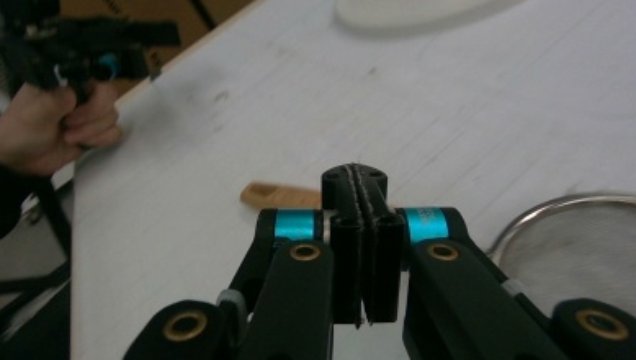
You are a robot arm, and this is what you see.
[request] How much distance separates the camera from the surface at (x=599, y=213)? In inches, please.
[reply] Roughly 5.3 inches from the viewpoint.
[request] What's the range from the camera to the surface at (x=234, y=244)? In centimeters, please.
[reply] I'd estimate 20.3 centimeters.
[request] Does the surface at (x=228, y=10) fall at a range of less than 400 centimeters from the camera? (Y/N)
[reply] Y
